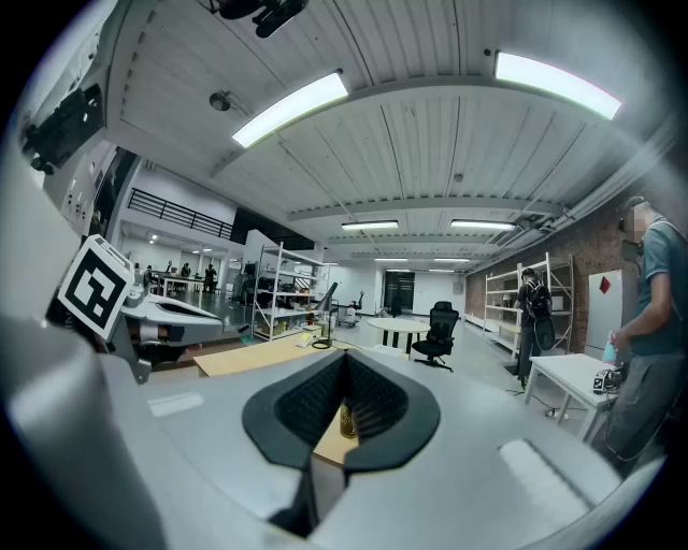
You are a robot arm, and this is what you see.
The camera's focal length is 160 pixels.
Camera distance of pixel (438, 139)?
1.28 m
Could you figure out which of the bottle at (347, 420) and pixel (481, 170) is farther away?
pixel (481, 170)
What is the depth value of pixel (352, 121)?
1.25 m
